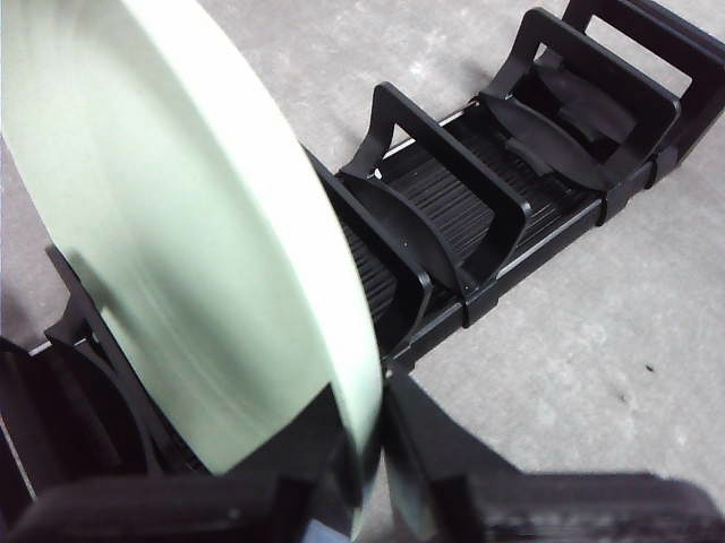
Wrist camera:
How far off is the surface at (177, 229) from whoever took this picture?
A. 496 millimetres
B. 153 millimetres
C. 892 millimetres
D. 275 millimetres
B
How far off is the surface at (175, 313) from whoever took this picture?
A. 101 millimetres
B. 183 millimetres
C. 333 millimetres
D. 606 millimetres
B
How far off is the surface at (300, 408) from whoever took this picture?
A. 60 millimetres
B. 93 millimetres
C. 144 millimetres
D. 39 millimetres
C
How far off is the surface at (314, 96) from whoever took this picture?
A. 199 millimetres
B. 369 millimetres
B
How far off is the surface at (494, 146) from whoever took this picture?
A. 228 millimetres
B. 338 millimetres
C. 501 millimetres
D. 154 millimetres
B
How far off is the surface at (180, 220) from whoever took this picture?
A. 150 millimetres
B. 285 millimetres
A
